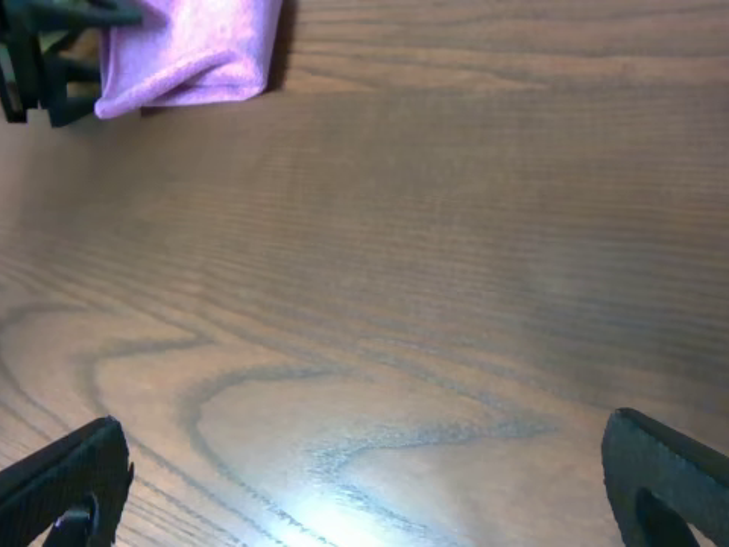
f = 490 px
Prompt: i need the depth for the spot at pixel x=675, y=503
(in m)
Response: about 0.070 m

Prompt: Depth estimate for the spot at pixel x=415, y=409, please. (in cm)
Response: about 24.5 cm

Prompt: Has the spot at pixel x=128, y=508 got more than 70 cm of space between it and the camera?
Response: no

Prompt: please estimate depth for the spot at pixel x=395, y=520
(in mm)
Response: about 231 mm

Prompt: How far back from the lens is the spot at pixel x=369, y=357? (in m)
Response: about 0.262 m

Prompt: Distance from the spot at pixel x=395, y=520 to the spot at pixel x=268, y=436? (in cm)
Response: about 8.1 cm

